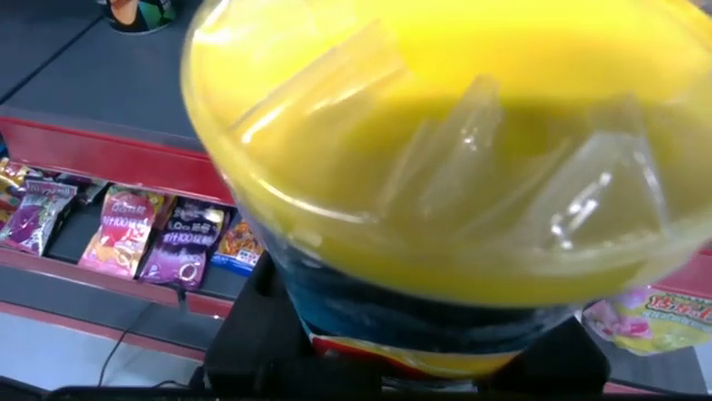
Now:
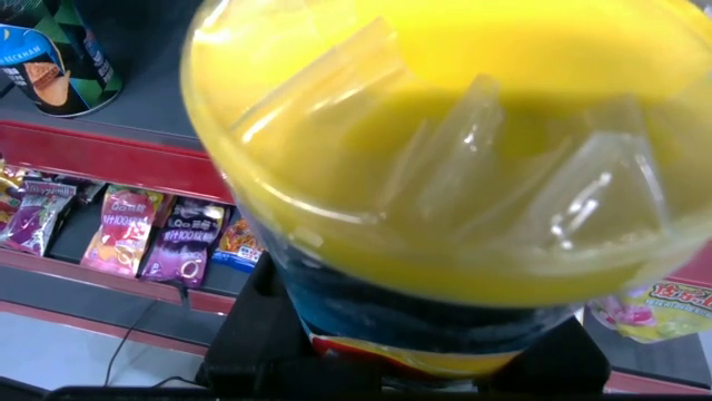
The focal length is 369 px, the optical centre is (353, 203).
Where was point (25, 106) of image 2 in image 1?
[30, 105]
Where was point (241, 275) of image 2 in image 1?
[239, 279]
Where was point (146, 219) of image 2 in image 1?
[146, 221]
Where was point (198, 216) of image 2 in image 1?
[198, 219]
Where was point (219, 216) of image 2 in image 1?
[219, 220]
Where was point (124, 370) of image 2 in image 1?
[117, 373]
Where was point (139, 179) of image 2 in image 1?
[140, 179]
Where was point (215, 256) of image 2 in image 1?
[214, 259]
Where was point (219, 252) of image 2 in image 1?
[218, 255]
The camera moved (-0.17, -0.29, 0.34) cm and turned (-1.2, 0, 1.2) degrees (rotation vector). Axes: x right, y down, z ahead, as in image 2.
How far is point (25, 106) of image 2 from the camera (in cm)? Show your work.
Match in image 1: (30, 105)
Lens distortion: small
With the camera's turn undone = (30, 105) rotated by (1.2, 0, -1.2) degrees = (26, 104)
Parallax in y = 104 - 106 = -2 px, too small to triangulate
Estimated depth ≈ 30.1 cm
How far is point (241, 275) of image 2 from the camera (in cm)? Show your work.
Match in image 1: (239, 279)
Lens distortion: small
With the camera's turn undone = (239, 279) rotated by (1.2, 0, -1.2) degrees = (241, 273)
Parallax in y = 273 - 275 = -2 px, too small to triangulate
Estimated depth ≈ 65.0 cm
